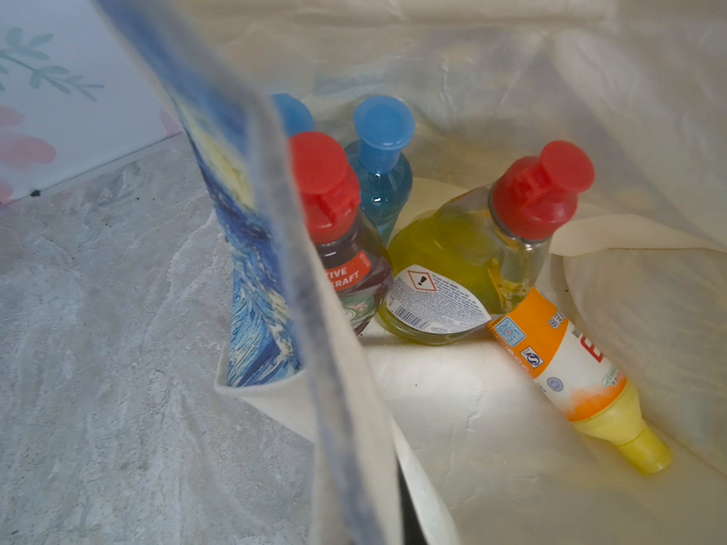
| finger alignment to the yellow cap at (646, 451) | Right 21.4cm, down 13.5cm. |
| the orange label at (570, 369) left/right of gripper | Right. |
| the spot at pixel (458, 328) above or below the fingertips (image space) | Above. |
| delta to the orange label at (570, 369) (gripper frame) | Right 15.5cm, down 8.2cm, forward 12.2cm. |
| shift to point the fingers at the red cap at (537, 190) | Right 6.2cm, up 6.3cm. |
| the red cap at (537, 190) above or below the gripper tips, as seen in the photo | Above. |
